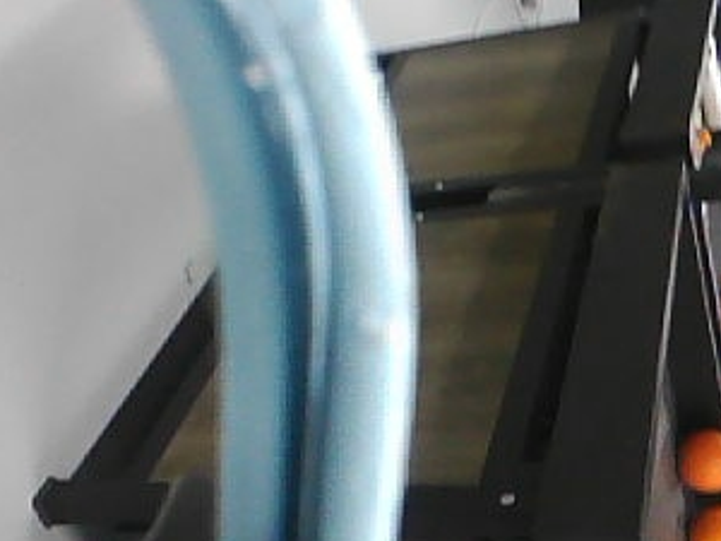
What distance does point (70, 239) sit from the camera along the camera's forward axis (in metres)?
1.592

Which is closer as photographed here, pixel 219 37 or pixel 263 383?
pixel 219 37

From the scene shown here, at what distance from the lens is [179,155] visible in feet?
6.163

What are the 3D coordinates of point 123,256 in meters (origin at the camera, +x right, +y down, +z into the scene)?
(-0.345, -0.021, 1.708)

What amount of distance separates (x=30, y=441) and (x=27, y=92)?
1.491 ft

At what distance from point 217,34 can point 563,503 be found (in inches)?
47.06

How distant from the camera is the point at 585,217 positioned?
1659mm

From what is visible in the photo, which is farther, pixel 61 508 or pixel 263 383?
pixel 61 508

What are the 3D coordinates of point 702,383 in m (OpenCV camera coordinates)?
(0.518, 0.172, 1.860)

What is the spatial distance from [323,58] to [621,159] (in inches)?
69.04

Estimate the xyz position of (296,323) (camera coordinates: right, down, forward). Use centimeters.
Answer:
(-0.5, 0.4, 9.1)

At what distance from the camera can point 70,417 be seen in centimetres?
156.2

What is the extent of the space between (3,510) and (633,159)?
3.287ft

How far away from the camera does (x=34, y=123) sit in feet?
5.037

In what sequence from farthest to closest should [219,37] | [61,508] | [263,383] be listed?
[61,508] > [263,383] > [219,37]

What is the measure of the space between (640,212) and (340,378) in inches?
62.52

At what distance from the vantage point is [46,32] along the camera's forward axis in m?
1.578

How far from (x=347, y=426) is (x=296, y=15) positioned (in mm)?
35

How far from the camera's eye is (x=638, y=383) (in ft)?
4.385

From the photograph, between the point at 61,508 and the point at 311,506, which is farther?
the point at 61,508

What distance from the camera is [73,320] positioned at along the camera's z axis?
1584 millimetres

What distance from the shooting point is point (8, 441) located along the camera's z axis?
4.730 ft

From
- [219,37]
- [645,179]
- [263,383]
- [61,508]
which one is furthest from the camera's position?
[645,179]
